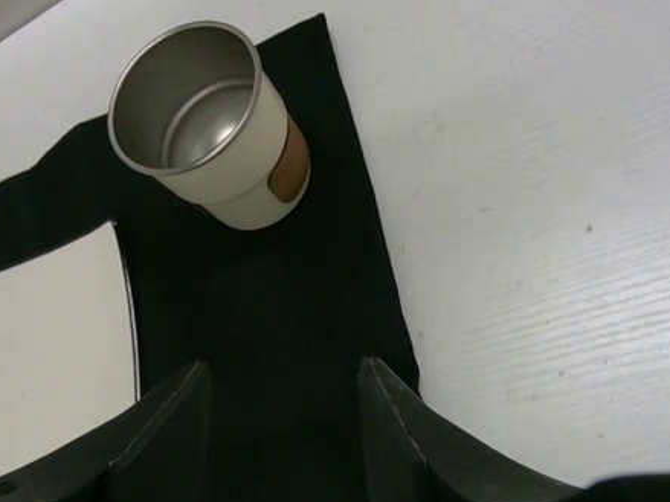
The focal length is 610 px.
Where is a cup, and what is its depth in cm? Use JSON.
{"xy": [202, 122], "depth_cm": 31.8}
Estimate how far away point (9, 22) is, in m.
0.497
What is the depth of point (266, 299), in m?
0.316
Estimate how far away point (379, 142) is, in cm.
31.7
